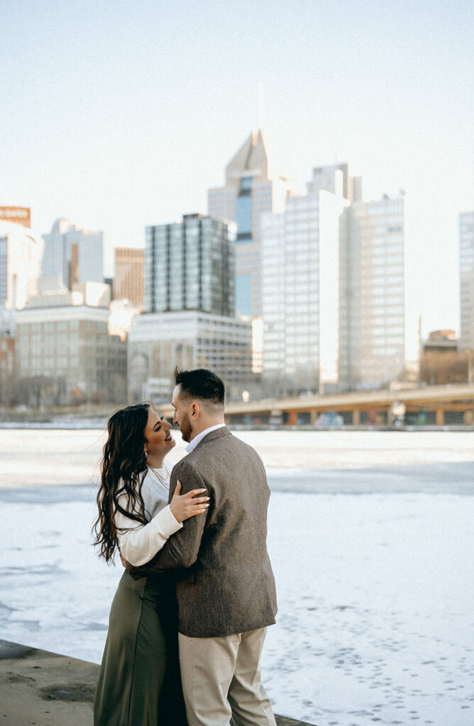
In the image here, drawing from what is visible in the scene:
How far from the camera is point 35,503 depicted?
1387 cm

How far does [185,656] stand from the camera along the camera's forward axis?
111 inches

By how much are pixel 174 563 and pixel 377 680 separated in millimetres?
2928

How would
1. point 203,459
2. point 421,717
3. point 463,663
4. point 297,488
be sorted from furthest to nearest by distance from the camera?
point 297,488, point 463,663, point 421,717, point 203,459

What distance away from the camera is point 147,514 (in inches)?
114

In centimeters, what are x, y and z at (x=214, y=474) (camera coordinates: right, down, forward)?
(-7, 36, 269)

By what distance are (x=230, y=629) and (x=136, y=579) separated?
1.18 feet

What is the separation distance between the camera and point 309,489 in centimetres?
1677

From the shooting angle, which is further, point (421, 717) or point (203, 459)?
point (421, 717)

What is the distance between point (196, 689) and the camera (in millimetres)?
2807

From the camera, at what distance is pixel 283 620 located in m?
6.46

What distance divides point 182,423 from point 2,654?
2459 millimetres

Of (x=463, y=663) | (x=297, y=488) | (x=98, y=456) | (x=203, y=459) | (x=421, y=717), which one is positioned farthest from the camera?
(x=98, y=456)

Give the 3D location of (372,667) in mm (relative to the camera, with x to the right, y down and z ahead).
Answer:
(872, 1956, 5340)

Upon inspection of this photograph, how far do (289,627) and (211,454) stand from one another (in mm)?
3964

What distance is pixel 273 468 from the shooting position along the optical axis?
23328mm

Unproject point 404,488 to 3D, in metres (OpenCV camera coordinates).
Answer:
(3.45, 2.59, 17.09)

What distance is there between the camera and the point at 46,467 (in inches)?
917

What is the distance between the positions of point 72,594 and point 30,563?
1529 millimetres

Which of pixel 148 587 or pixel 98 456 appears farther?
pixel 98 456

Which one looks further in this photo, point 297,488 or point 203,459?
point 297,488

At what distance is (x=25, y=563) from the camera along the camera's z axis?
27.9ft

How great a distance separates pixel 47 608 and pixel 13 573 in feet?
4.93
